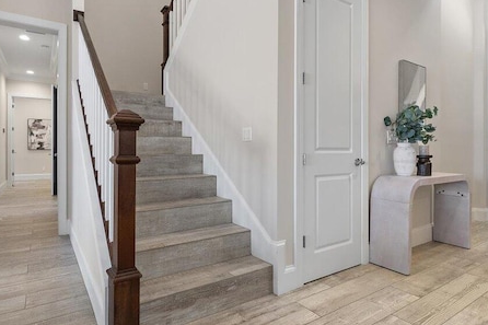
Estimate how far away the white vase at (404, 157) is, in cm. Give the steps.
Endpoints: (404, 142), (404, 176)
Actual size ≈ 30.8 cm
Size in pixels = 176 - 142 = 34 px
Focal length ≈ 300 px
Distance = focal length × actual size / size in pixels = 300 × 30.8 / 34 = 271.8 cm
